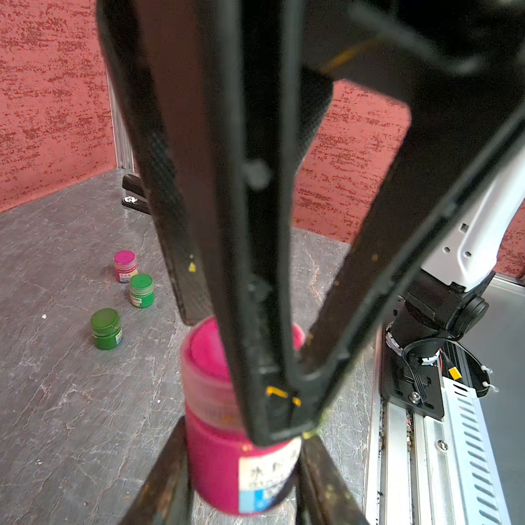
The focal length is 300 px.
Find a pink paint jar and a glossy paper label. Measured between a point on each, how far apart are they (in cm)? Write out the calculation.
Pink paint jar: pixel (217, 464), depth ≈ 6.9 cm
Glossy paper label: pixel (267, 473), depth ≈ 6.8 cm
Difference in the image plane ≈ 1.2 cm
Depth difference = 6.9 - 6.8 = 0.1 cm
Straight-line distance = √(difference in the image plane² + depth difference²) = √(1.2² + 0.1²) = 1.2 cm
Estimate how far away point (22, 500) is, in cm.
24.7
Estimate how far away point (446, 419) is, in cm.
35.5
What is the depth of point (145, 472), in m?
0.275
